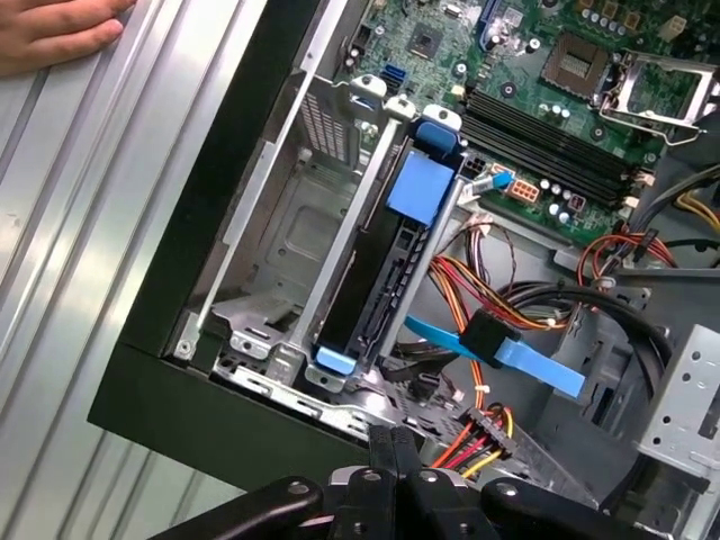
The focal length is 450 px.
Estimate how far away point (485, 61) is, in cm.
33.0
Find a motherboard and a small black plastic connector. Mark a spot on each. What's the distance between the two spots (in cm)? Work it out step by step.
Motherboard: pixel (523, 68), depth ~ 33.2 cm
Small black plastic connector: pixel (486, 332), depth ~ 14.4 cm
Gap in the image plane ~ 19.3 cm
Depth gap = 33.2 - 14.4 = 18.8 cm
Total distance = sqrt(gap in the image plane**2 + depth gap**2) = sqrt(19.3**2 + 18.8**2) = 26.9 cm
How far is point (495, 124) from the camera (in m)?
0.328
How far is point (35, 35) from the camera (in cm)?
31.7
